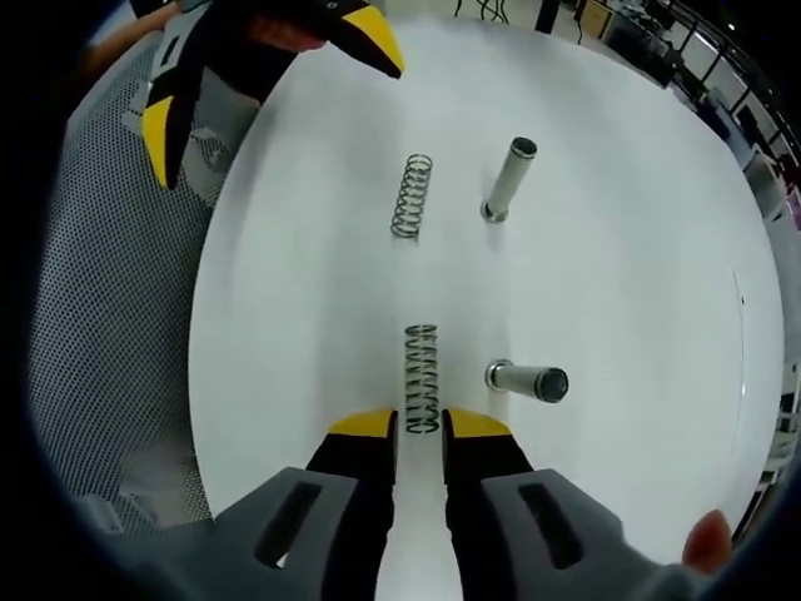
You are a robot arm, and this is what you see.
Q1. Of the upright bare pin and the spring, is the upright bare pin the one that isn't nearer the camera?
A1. no

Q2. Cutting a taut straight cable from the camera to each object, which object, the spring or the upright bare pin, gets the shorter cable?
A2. the upright bare pin

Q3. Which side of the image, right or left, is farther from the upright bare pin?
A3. left

